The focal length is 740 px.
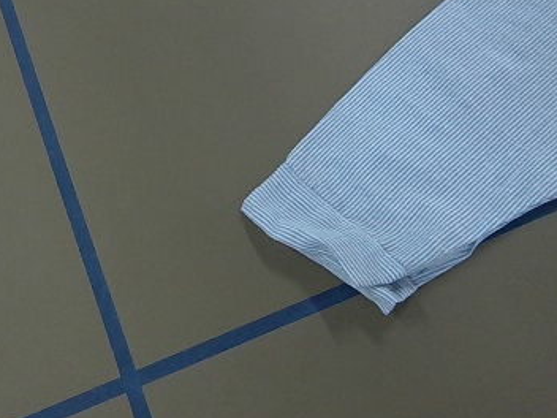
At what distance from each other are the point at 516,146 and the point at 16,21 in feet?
1.20

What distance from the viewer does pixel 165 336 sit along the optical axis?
0.46 metres

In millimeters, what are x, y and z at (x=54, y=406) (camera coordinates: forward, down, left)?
(450, 121, 137)

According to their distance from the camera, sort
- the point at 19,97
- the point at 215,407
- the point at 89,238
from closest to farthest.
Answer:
the point at 215,407 < the point at 89,238 < the point at 19,97

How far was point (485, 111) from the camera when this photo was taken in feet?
1.62

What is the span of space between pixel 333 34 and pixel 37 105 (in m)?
0.22

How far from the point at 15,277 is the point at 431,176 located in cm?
27.8

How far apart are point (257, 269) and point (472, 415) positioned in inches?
5.92

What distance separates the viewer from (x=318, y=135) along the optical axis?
0.49 m

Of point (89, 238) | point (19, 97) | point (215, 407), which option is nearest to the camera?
point (215, 407)

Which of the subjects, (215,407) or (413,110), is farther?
(413,110)

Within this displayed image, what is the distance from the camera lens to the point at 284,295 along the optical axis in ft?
1.53

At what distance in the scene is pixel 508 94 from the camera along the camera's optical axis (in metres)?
0.50

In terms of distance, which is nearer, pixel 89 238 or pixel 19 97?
pixel 89 238

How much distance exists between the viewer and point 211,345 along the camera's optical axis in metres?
0.46

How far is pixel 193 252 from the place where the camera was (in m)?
0.47

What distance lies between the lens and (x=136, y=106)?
1.659 feet

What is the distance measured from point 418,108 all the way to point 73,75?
24.2cm

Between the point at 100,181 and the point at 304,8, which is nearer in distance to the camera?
the point at 100,181

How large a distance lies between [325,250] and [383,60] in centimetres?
14.5

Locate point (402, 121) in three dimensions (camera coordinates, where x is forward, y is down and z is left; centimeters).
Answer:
(49.2, -5.8, -8.2)

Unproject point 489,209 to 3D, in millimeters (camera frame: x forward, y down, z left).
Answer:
(474, 0, -131)

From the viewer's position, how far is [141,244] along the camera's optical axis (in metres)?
0.48
